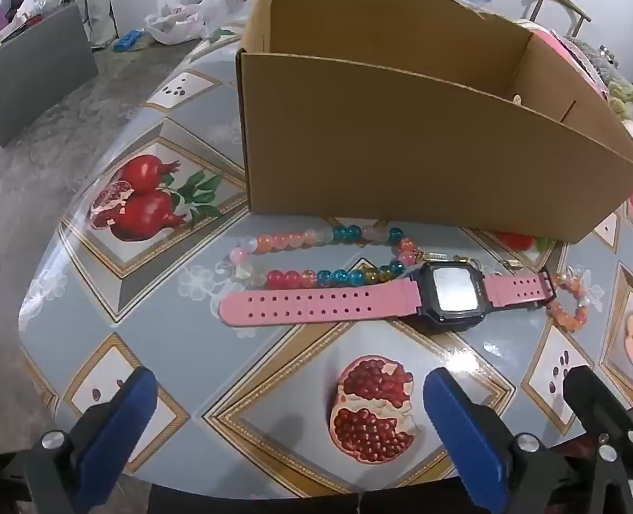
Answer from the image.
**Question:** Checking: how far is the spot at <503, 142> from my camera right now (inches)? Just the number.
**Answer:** 5.3

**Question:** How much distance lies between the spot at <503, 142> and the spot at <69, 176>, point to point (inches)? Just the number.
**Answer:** 38.3

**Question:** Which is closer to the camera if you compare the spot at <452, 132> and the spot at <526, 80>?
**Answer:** spot at <452, 132>

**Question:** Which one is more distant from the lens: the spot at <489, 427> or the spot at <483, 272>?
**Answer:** spot at <483, 272>

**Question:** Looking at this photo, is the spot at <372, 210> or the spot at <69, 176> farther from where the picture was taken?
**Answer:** spot at <69, 176>

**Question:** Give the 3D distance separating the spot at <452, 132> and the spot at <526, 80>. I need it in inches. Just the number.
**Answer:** 9.4

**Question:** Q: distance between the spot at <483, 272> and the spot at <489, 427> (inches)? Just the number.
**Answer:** 5.7

